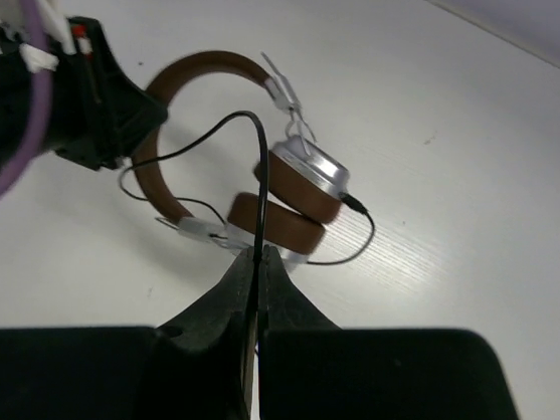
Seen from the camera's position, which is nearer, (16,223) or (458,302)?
(16,223)

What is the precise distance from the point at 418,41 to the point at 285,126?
223 mm

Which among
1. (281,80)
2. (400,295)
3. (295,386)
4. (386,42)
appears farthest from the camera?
(386,42)

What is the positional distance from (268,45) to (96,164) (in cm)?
31.6

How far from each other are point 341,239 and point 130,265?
0.798ft

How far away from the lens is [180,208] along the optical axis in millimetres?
336

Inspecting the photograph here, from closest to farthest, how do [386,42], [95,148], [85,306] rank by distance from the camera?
1. [95,148]
2. [85,306]
3. [386,42]

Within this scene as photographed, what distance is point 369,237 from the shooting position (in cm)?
47.6

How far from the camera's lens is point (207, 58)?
1.030 ft

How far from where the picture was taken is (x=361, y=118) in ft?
1.649

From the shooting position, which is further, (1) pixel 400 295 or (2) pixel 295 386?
(1) pixel 400 295

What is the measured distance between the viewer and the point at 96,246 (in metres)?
0.441

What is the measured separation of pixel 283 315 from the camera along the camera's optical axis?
0.274 ft

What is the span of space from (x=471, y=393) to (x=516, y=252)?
1.768ft

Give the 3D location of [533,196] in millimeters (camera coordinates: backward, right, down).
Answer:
(-507, 324, -17)

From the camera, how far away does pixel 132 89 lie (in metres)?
0.299

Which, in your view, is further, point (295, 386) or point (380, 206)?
point (380, 206)

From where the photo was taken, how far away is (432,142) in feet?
1.663

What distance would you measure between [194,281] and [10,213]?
0.220 m

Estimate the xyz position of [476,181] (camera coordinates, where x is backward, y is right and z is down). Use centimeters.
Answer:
(-50.3, 24.8, -3.6)

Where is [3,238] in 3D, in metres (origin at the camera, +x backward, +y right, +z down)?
(-0.431, -0.306, 0.032)

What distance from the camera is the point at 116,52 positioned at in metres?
0.484

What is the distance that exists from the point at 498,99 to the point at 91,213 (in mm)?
533
